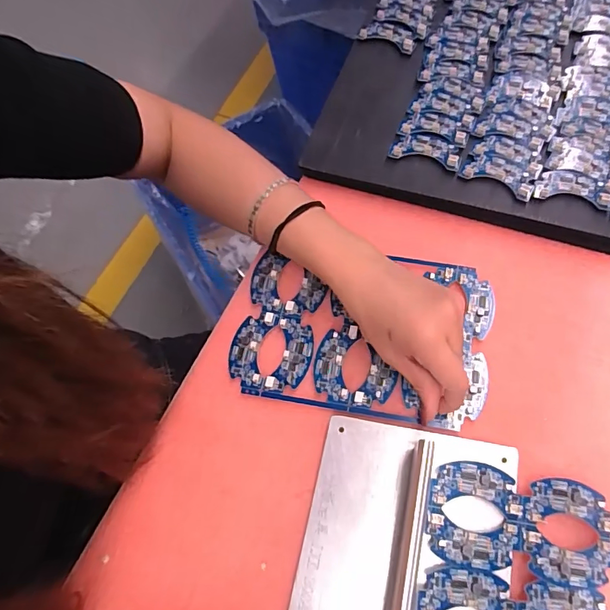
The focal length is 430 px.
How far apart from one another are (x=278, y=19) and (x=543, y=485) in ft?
3.809

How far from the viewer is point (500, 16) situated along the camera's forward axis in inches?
18.24

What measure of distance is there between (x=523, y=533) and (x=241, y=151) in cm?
36.0

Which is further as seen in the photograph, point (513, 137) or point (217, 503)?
point (513, 137)

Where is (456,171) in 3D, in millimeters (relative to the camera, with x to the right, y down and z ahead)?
(140, -121, 385)

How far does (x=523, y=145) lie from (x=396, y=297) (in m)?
0.218

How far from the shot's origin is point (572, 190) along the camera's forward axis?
1.166 feet

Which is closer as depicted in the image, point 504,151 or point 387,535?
point 387,535

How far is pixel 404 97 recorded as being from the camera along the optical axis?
43.5 cm

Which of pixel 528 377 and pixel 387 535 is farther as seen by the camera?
pixel 528 377

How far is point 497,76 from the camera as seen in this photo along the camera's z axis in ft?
1.386

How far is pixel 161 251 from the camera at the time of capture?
1519mm

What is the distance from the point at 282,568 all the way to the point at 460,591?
0.120 metres

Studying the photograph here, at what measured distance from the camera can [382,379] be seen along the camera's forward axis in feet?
1.104

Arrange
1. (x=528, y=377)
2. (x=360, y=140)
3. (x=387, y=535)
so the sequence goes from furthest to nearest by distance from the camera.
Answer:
(x=360, y=140) → (x=528, y=377) → (x=387, y=535)

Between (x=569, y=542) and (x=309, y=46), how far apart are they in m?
1.210

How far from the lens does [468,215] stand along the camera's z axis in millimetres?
385

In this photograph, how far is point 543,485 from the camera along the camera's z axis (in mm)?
278

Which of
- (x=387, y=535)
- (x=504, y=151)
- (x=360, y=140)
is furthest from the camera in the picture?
(x=360, y=140)

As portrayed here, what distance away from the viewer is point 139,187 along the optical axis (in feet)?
3.542

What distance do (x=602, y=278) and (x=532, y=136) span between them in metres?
0.147

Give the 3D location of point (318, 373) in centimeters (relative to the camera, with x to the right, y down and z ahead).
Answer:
(1.3, 5.6, 34.8)

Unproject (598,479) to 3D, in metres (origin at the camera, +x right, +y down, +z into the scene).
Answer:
(0.214, 0.128, 0.281)
